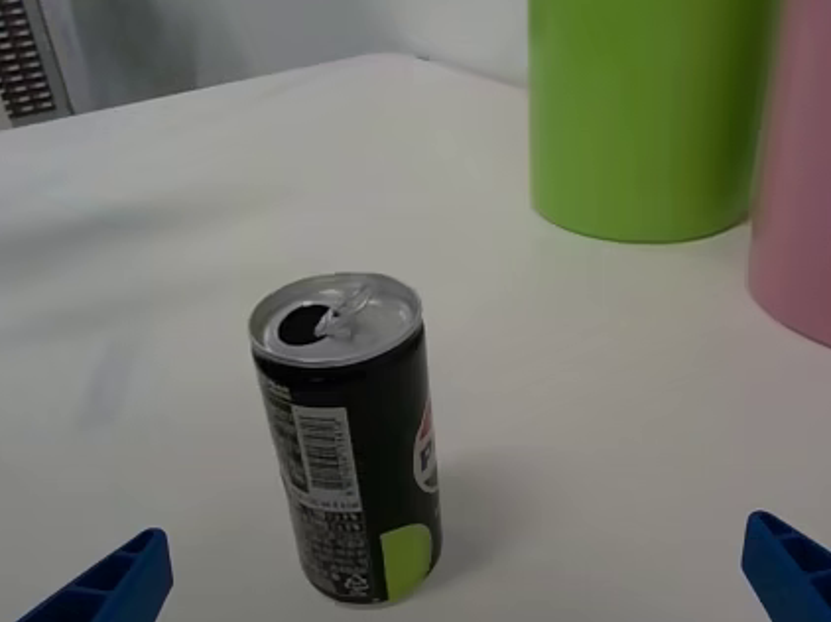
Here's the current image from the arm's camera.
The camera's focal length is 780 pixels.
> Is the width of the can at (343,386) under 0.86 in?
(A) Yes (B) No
(B)
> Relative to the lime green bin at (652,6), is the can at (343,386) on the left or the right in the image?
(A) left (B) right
(A)
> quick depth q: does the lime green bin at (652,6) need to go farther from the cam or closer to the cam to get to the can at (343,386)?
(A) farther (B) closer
(B)
